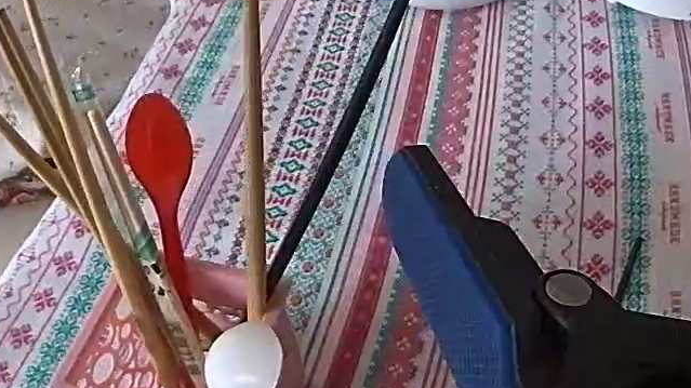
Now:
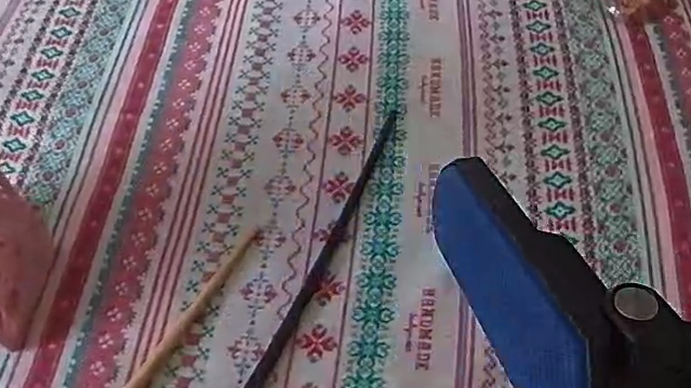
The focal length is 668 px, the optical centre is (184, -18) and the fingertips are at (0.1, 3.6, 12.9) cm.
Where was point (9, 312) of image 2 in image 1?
out of view
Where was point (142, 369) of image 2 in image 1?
out of view
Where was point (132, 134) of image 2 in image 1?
[386, 259]
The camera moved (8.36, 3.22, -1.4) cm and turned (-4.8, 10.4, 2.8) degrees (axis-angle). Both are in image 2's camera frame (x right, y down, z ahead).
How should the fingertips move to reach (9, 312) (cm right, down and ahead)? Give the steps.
In image 1: out of view, so can't triangulate
Estimated depth ≈ 28.0 cm
Right of the camera ≈ -8.3 cm
Down from the camera ≈ 15.6 cm
Offset = (right, down, depth) − fingertips = (-8.3, 15.6, 28.0) − (0.1, 3.6, 12.9) = (-8.4, 12.0, 15.1) cm
Between the fingers? no
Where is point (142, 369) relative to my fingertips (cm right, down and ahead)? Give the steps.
In image 1: out of view, so can't triangulate
Estimated depth ≈ 26.3 cm
Right of the camera ≈ -1.9 cm
Down from the camera ≈ 17.3 cm
Offset = (right, down, depth) − fingertips = (-1.9, 17.3, 26.3) − (0.1, 3.6, 12.9) = (-2.0, 13.7, 13.4) cm
Between the fingers? no
